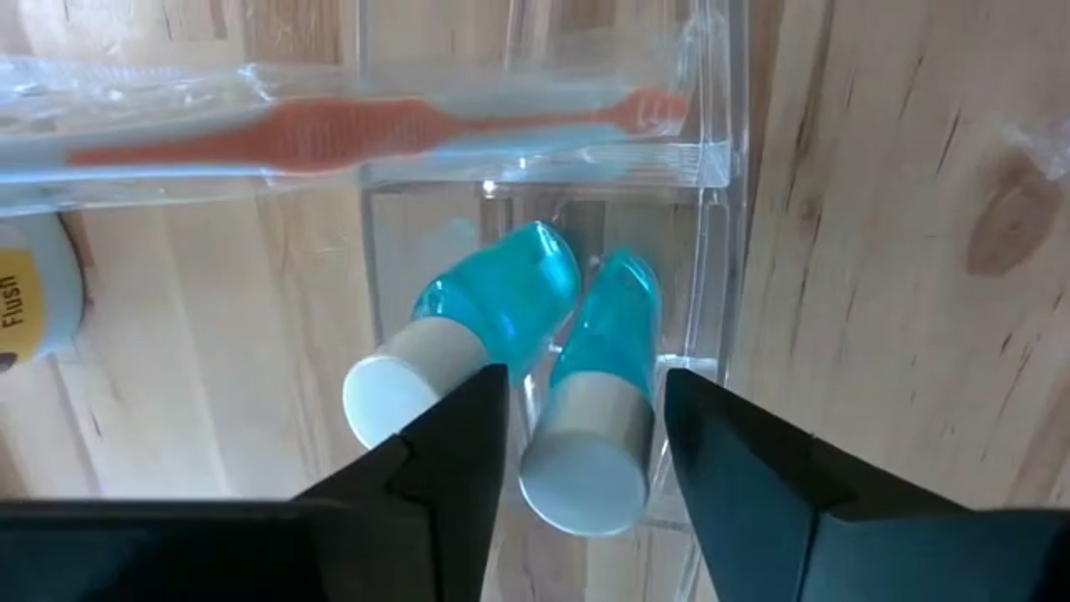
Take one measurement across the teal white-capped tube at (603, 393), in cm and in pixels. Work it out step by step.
Physical span ≈ 2.0 cm
Edge pixels: (549, 388), (654, 398)
Span in pixels = √((654 − 549)² + (398 − 388)²) = 105 px
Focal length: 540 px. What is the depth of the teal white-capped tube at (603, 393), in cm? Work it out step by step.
Distance = focal length × physical span ÷ span in pixels = 540 × 2.0 ÷ 105 = 10.3 cm
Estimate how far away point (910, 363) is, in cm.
15.8
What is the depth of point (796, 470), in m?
0.065
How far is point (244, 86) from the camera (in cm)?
18.3
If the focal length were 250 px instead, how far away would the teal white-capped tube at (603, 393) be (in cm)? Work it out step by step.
Distance = focal length × physical span ÷ span in pixels = 250 × 2.0 ÷ 105 = 4.8 cm
